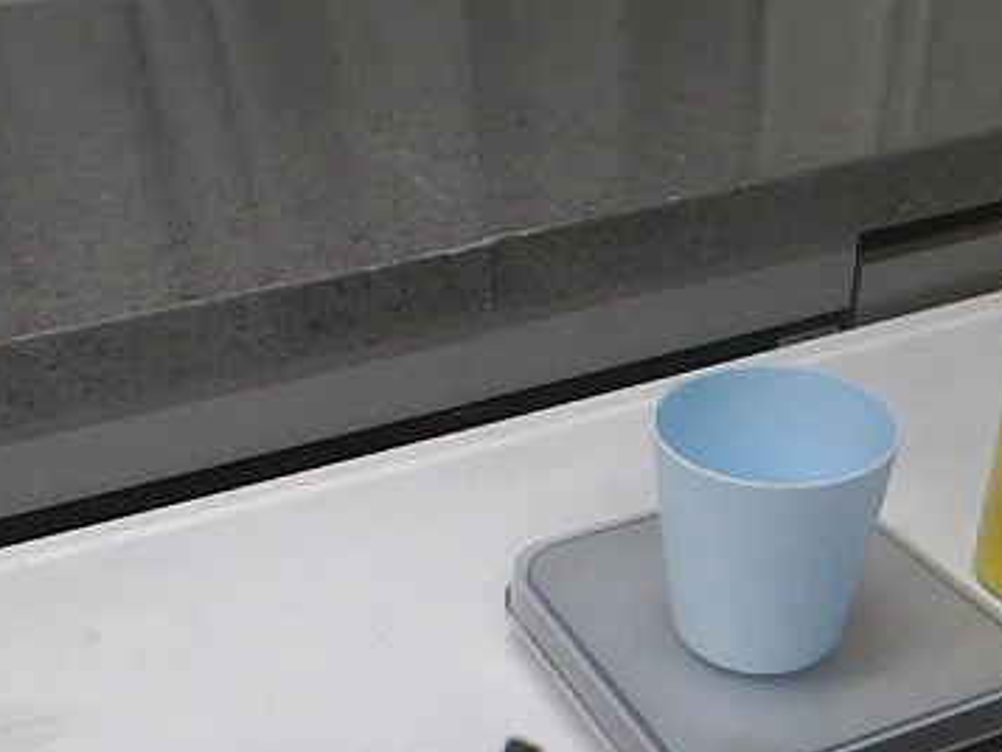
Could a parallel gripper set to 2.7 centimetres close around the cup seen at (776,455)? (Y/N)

N

